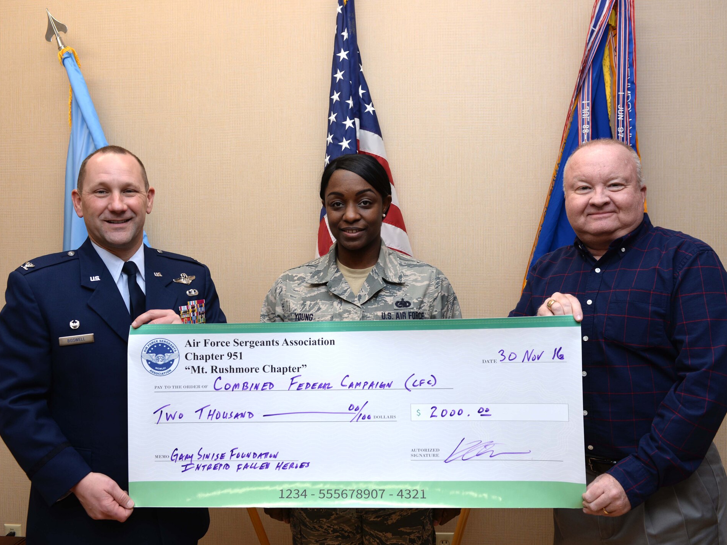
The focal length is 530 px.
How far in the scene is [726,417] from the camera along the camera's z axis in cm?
249

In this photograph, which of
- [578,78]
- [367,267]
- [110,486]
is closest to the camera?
[110,486]

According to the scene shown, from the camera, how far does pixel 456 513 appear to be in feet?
5.97

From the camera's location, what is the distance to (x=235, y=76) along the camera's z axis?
2.70 metres

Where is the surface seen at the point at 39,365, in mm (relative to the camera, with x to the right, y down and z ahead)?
(-931, 266, 1513)

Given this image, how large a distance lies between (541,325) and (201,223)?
188 cm

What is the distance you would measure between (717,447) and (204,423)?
242 cm

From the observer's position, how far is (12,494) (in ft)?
9.36

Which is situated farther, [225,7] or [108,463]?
[225,7]

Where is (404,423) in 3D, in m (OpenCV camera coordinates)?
(0.12, 0.43, 1.52)

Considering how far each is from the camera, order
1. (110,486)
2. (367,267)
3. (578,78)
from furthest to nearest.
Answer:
(578,78) > (367,267) > (110,486)

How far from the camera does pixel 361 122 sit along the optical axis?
2580 mm

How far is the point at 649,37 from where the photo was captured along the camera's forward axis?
2515 millimetres

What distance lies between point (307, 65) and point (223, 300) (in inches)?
50.4

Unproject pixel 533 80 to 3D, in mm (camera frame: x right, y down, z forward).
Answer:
(829, -933, 2573)

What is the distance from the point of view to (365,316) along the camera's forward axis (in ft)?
5.92

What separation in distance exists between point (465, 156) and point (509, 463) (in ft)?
5.20

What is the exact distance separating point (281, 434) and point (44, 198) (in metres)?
2.11

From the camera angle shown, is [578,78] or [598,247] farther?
[578,78]

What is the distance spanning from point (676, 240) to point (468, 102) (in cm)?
136

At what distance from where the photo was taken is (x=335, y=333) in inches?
61.2

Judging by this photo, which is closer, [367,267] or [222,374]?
[222,374]

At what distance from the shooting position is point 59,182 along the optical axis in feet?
9.13
